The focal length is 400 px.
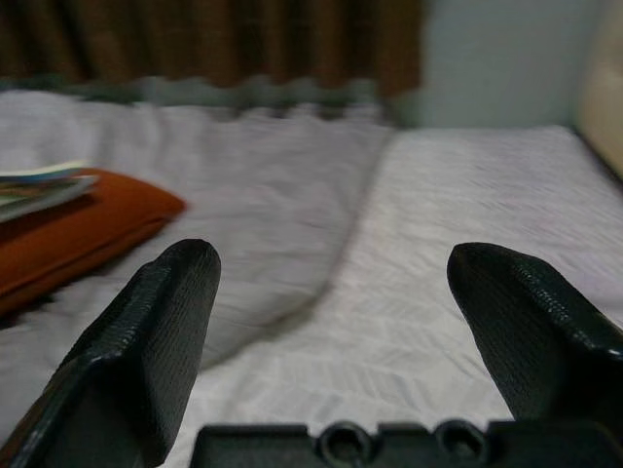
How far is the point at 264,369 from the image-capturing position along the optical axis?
1.380 feet

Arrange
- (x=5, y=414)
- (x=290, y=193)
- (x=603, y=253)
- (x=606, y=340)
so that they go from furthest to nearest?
(x=290, y=193) → (x=603, y=253) → (x=5, y=414) → (x=606, y=340)

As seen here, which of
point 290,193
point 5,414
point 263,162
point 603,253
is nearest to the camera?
point 5,414

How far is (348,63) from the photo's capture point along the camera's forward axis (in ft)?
3.011

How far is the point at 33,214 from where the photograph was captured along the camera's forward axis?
462mm

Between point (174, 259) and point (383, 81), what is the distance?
86.1 centimetres

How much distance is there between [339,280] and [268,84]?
667 mm

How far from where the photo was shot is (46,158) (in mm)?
839

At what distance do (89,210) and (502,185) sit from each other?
0.682 m

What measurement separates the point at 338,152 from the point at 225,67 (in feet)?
1.138

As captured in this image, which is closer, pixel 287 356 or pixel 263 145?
pixel 287 356

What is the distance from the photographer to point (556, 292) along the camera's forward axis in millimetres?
69

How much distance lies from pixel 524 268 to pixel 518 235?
1.910 feet

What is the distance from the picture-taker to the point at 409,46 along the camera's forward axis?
820mm

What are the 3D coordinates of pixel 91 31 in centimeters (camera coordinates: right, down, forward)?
(-55.9, -50.5, 98.8)

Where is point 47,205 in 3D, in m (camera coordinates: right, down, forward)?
(-0.316, -0.031, 0.466)

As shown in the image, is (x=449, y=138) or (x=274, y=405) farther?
(x=449, y=138)

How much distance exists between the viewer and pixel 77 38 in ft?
3.438

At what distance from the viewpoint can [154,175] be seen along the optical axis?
2.587 ft

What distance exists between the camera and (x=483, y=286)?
8.5 cm

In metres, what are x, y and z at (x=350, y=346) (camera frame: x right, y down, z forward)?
(0.044, 0.130, 0.441)

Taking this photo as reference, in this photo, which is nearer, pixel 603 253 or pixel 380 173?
pixel 603 253
